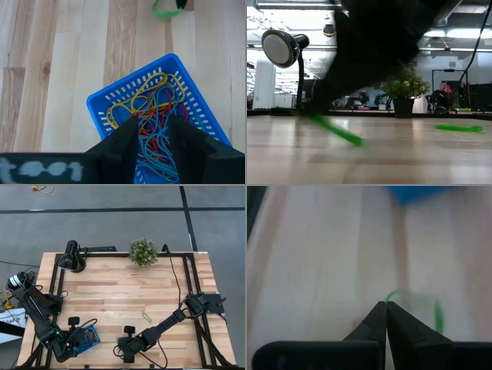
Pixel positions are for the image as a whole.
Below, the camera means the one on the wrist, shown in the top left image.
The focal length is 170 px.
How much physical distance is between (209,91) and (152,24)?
0.427 ft

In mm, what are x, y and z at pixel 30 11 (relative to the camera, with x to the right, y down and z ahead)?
(-158, -139, 302)

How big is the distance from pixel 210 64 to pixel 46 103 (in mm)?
250

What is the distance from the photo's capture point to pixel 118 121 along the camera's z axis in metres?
0.226

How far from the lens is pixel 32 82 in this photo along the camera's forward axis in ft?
0.899

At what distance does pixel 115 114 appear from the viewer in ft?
0.746

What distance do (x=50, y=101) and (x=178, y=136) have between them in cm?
22.6

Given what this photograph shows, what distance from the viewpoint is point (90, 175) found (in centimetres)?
3.6

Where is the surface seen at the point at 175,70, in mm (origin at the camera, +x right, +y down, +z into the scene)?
(62, -25, 186)

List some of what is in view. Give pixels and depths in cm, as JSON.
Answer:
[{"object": "blue bin", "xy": [108, 100], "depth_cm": 20.9}]

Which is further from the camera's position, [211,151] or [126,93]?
[126,93]

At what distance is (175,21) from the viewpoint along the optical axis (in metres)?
0.244

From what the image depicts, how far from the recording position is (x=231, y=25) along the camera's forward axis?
0.741ft

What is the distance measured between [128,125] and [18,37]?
0.294 meters

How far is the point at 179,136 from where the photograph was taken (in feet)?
0.262

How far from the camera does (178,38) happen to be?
23.9cm

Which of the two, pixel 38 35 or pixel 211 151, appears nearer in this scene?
pixel 211 151

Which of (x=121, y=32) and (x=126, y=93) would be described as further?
(x=121, y=32)
